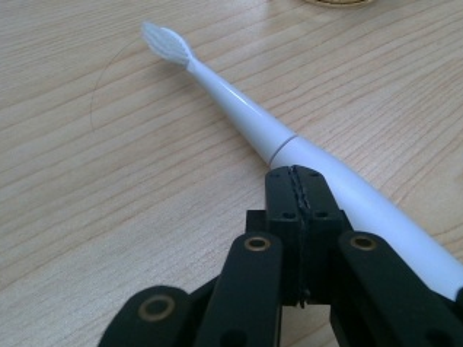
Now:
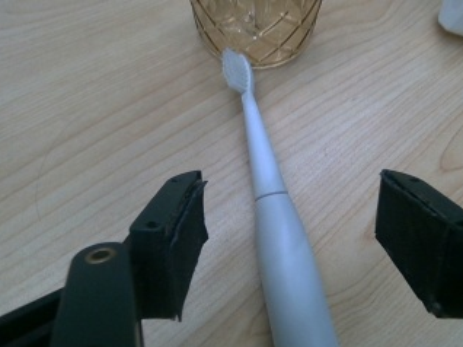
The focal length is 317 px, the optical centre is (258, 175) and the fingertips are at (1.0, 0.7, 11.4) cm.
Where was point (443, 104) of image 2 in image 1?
out of view
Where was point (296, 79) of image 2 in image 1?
[376, 20]
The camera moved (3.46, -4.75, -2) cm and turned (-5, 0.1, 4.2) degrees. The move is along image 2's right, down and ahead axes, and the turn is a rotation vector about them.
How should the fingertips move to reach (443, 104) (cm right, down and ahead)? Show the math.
Same point in image 1: out of view, so can't triangulate
Estimated depth ≈ 18.0 cm
Right of the camera = (x − centre x) × depth ÷ focal length = (443 − 258) × 18.0 ÷ 317 = 10.5 cm
Down from the camera = (y − centre y) × depth ÷ focal length = (104 − 175) × 18.0 ÷ 317 = -4.0 cm
From the fingertips = (right, down, depth) − fingertips = (10.5, -4.0, 18.0) − (1.0, 0.7, 11.4) = (9.5, -4.7, 6.6) cm
Would the fingertips close on that exact spot? no
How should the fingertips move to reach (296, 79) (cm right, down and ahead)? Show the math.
Same point in image 1: (376, 20)
Lens distortion: small
With the camera's turn undone = (376, 20) rotated by (5, -0.1, -4.2) degrees = (368, -25)
Parallax in y = -25 − 79 = -104 px
Pixels from centre = -25 − 175 = -200 px
Depth = (focal length × move down − pixels from centre × move ahead) ÷ parallax = (317 × (-4.75) − (-200) × (-2)) ÷ (-104) = (-1505.75 − 400) ÷ (-104) = -1905.75 ÷ (-104) = 18.3 cm
Right of the camera = (x − centre x) × depth ÷ focal length = (296 − 258) × 18.3 ÷ 317 = 2.2 cm
Down from the camera = (y − centre y) × depth ÷ focal length = (79 − 175) × 18.3 ÷ 317 = -5.5 cm
From the fingertips = (right, down, depth) − fingertips = (2.2, -5.5, 18.3) − (1.0, 0.7, 11.4) = (1.2, -6.2, 6.9) cm
Would the fingertips close on that exact spot? no
